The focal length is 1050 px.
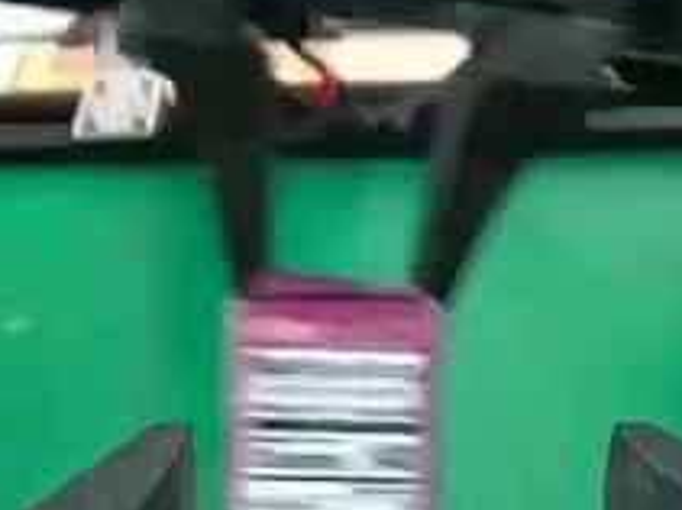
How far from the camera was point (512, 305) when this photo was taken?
1.736 ft

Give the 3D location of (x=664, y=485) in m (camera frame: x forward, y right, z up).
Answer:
(0.092, 0.028, -0.020)

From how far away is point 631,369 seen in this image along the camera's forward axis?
491 mm

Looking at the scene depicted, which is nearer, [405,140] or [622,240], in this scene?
[622,240]

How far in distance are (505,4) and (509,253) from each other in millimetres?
360

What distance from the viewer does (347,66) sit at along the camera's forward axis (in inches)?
28.52

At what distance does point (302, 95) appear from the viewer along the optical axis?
0.670 metres

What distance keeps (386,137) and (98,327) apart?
0.742ft

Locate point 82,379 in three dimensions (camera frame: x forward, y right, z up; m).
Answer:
(0.477, -0.119, -0.057)

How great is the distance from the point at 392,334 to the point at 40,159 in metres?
0.514

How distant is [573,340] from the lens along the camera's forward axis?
1.660ft

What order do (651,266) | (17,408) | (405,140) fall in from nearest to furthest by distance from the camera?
(17,408) < (651,266) < (405,140)

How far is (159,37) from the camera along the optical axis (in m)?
0.196

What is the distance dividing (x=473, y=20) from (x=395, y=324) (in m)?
0.081

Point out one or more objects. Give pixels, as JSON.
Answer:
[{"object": "box", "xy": [328, 498]}]

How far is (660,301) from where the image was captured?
0.534 m

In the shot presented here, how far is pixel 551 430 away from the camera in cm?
45.5
